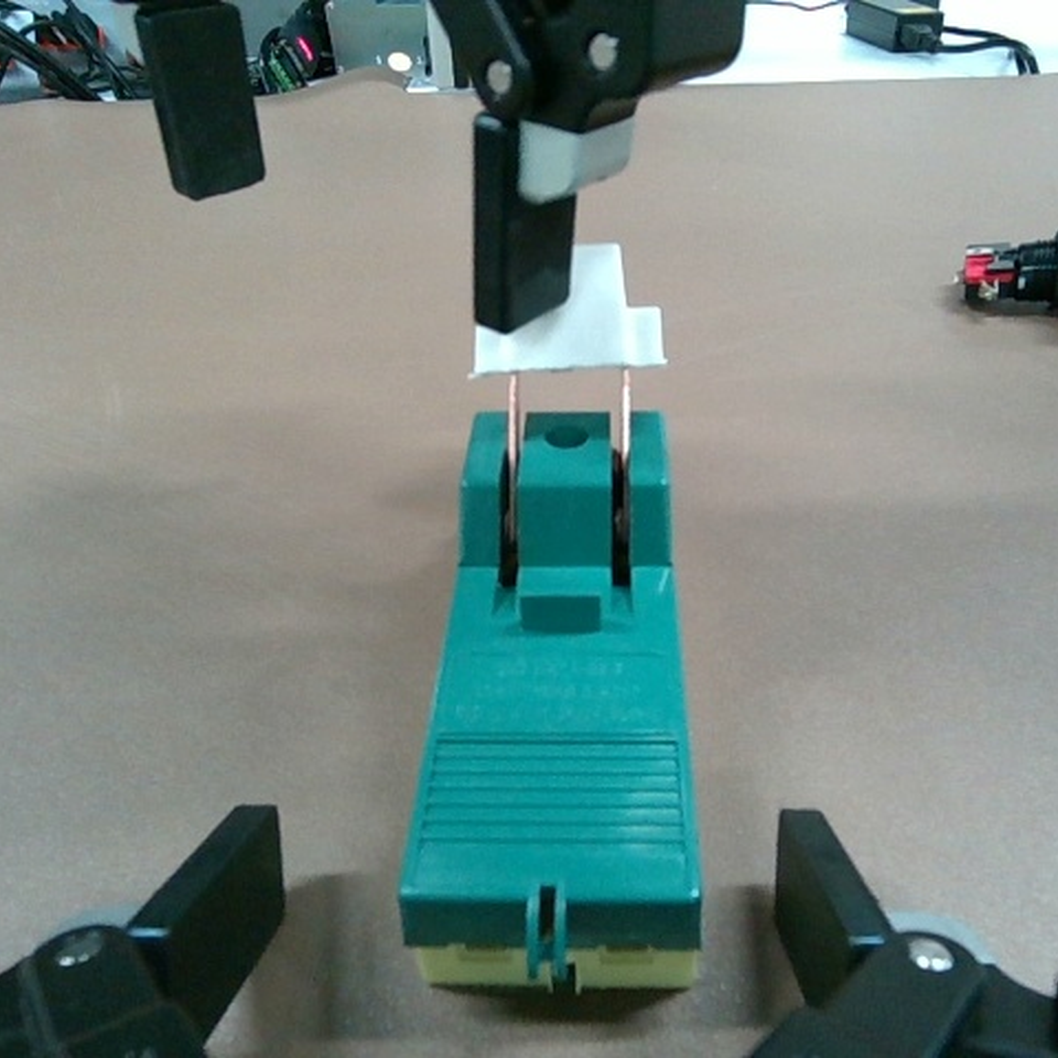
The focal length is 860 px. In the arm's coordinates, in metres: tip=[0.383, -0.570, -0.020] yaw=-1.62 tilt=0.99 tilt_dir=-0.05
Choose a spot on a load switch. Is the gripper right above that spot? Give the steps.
Load switch: at (558, 752)
Spot straight below the gripper: (530, 861)
Error right in the image ≈ 0.007 m
Error up in the image ≈ -0.004 m
Image right, in the arm's axes = (cos(yaw), sin(yaw)) = (cos(-1.62), sin(-1.62)) = (-0.049, -0.999)
Image up, in the arm's axes = (-sin(yaw), cos(yaw)) = (0.999, -0.049)
Move = error right * image right + error up * image up = 0.007 * (-0.049, -0.999) + (-0.004) * (0.999, -0.049) = (-0.004, -0.007) m
Goal = tip + move = (0.383, -0.570) + (-0.004, -0.007) = (0.379, -0.577) m
Distance to move = sqrt((-0.004)^2 + (-0.007)^2) = 0.008 m
Lined up (within 0.02 m)? 0.008 < 0.02, so yes
